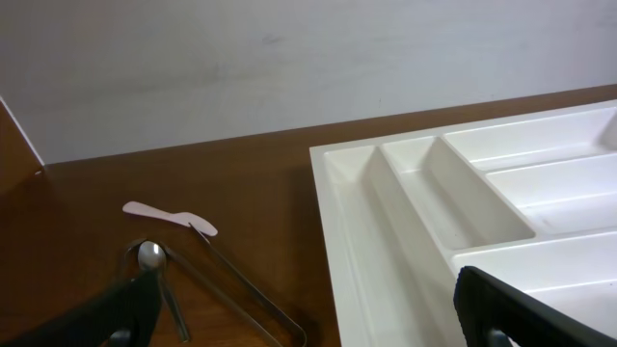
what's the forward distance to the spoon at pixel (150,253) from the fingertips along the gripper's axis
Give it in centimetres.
19.8 centimetres
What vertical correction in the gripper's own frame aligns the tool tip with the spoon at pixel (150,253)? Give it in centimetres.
15.8 centimetres down
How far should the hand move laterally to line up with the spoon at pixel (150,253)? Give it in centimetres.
17.5 centimetres left
